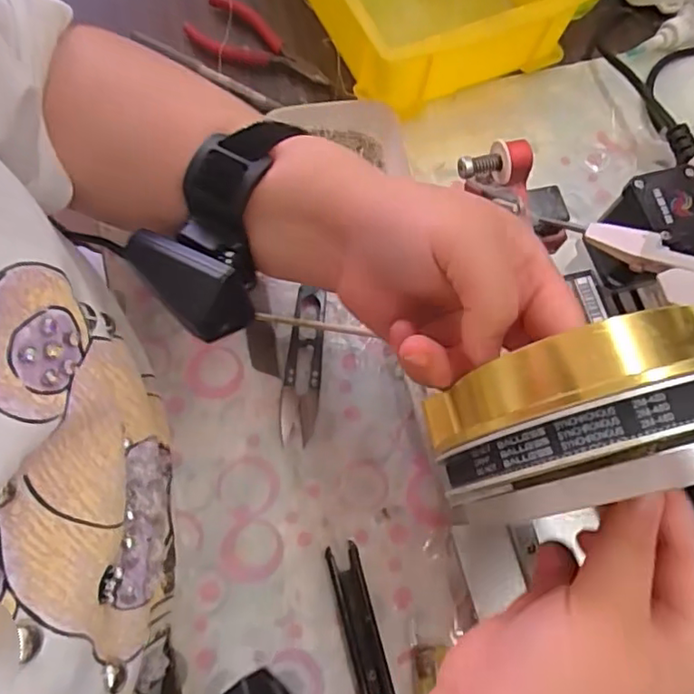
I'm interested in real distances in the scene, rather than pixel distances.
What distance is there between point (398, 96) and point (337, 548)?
0.306 meters

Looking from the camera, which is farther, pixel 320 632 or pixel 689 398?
pixel 320 632

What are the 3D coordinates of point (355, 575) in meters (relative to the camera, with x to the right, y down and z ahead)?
(0.005, 0.129, 0.340)

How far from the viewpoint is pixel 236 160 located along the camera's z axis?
0.263 metres

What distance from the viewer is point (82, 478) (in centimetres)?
23.8

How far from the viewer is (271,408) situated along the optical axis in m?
0.370

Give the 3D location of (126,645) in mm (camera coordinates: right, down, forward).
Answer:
(-95, 129, 263)

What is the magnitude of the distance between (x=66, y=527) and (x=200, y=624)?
13.0 centimetres

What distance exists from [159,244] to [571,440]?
0.206 m

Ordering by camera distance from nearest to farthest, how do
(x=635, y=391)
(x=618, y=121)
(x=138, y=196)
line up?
(x=635, y=391) → (x=138, y=196) → (x=618, y=121)

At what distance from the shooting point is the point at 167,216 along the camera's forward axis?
296mm

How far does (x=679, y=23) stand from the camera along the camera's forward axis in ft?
1.520

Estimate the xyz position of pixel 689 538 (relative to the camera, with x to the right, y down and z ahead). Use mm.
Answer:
(119, 67, 207)

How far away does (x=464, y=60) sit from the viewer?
393 millimetres

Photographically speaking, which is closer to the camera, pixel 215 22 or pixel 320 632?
pixel 320 632

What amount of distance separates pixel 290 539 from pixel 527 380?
19.8 cm

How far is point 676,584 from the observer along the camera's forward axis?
0.660 ft

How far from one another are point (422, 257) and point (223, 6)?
0.354 m

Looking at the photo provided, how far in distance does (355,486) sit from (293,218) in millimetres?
172

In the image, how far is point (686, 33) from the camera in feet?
1.520

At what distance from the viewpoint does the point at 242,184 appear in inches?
10.17

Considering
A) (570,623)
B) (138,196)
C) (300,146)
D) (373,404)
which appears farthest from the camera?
(373,404)
